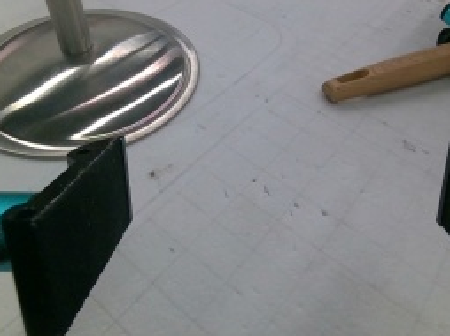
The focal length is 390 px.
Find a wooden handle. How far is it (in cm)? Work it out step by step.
Location: (422, 66)
Opposite edges: (398, 57), (406, 86)
Apparent span = sqrt((406 - 398)**2 + (86 - 57)**2) = 30 px
Physical span ~ 2.0 cm
Distance from the camera = focal length * physical span / apparent span = 390 * 2.0 / 30 = 26.0 cm
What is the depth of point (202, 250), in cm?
17.1
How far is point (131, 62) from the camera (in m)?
0.251
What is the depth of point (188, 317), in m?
0.150
